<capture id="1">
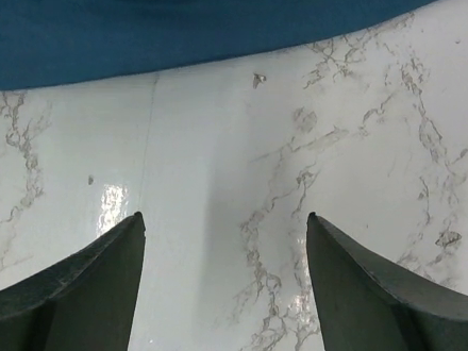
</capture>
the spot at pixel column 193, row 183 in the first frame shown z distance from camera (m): 0.216
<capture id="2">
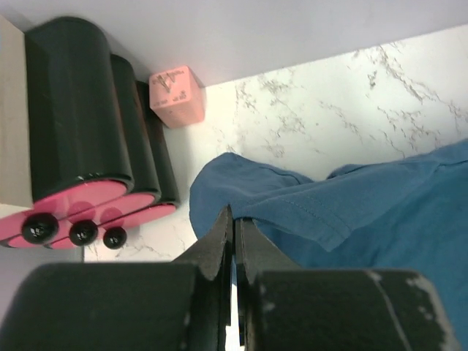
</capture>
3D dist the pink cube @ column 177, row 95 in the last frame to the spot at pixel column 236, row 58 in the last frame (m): 0.100
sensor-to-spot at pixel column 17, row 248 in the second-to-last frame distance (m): 0.216
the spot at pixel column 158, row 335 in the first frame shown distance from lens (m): 0.213
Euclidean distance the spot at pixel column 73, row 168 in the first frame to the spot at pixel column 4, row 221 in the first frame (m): 0.046
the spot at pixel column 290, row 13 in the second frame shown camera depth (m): 0.340
